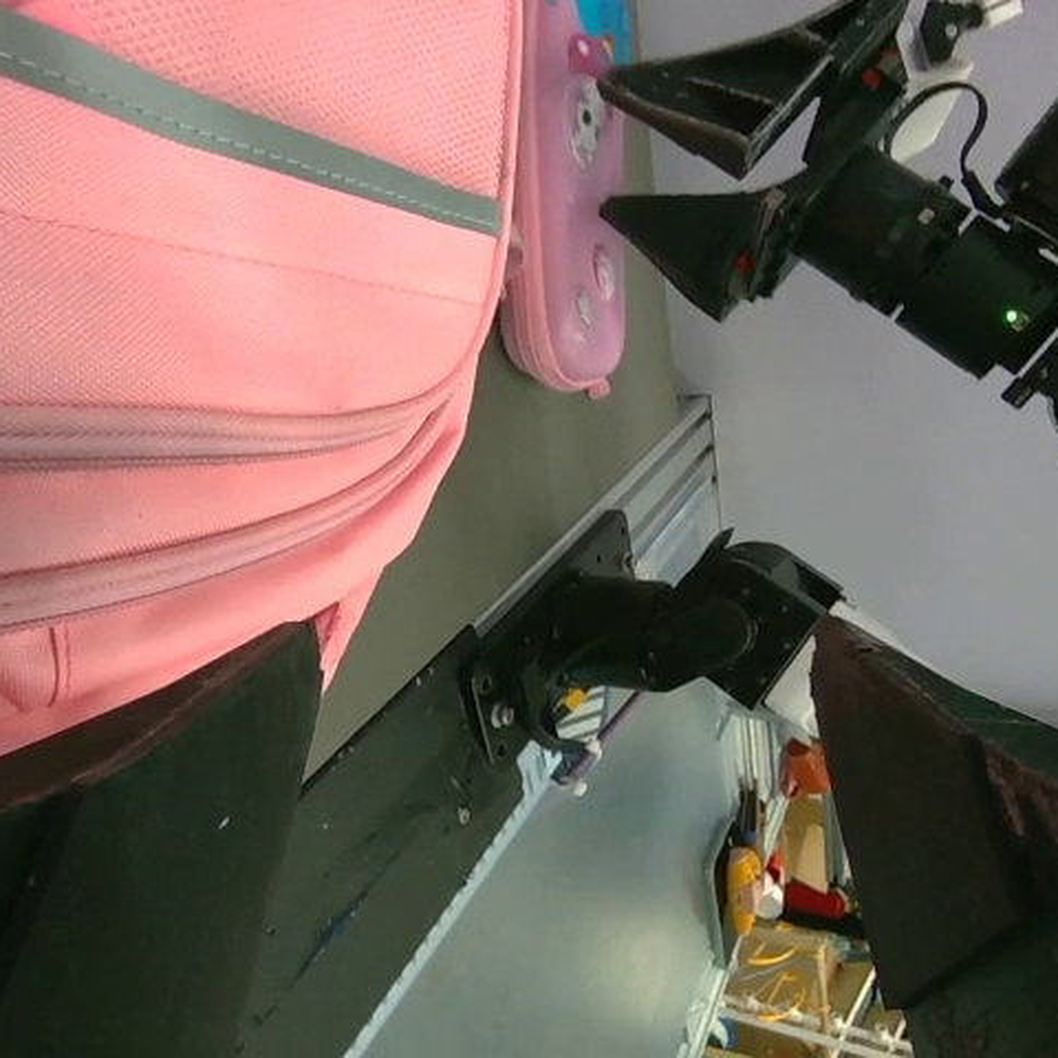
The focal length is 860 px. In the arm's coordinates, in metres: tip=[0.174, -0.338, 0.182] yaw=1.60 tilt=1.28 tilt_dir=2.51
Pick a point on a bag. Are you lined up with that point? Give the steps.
Bag: pixel (175, 247)
Going straight down, the gripper lands at: (179, 614)
Offset right in the picture: about -0.029 m
Offset up in the picture: about 0.068 m
Picture right, in the arm's axes = (cos(yaw), sin(yaw)) = (cos(1.60), sin(1.60)) = (-0.029, 1.000)
Picture up, in the arm's axes = (-sin(yaw), cos(yaw)) = (-1.000, -0.029)
Move = offset right * picture right + offset up * picture up = -0.029 * (-0.029, 1.000) + 0.068 * (-1.000, -0.029) = (-0.067, -0.031) m
Target = tip + move = (0.174, -0.338) + (-0.067, -0.031) = (0.107, -0.369) m
Length of the move = sqrt((-0.067)^2 + (-0.031)^2) = 0.074 m
Lined up (within 0.02 m)? 0.074 >= 0.02, so no
